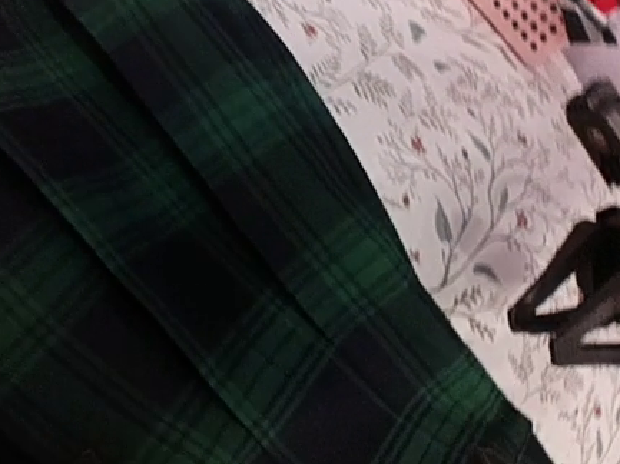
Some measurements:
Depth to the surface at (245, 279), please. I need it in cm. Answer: Approximately 19.9 centimetres.
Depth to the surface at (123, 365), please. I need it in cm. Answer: Approximately 14.8 centimetres.
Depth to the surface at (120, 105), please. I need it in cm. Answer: Approximately 20.6 centimetres.
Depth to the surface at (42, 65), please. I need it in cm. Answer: Approximately 19.2 centimetres.
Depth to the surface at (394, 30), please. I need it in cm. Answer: Approximately 38.1 centimetres.
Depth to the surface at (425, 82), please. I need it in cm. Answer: Approximately 36.9 centimetres.
